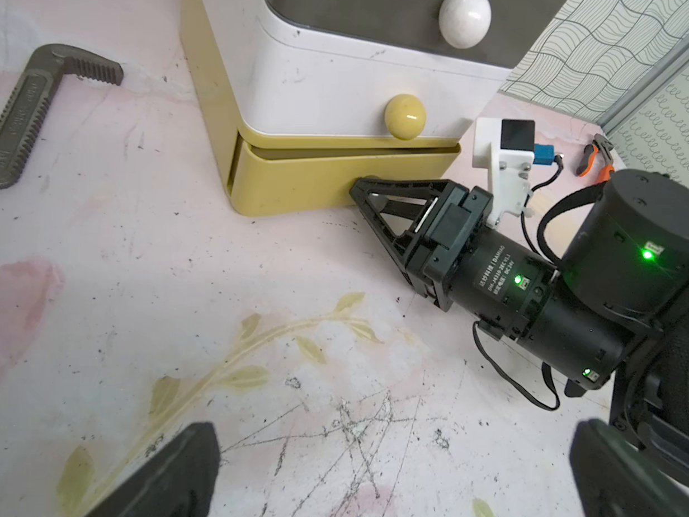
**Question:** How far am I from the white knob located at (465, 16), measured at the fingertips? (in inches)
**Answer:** About 7.6 inches

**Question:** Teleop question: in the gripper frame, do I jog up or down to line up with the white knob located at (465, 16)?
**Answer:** Up

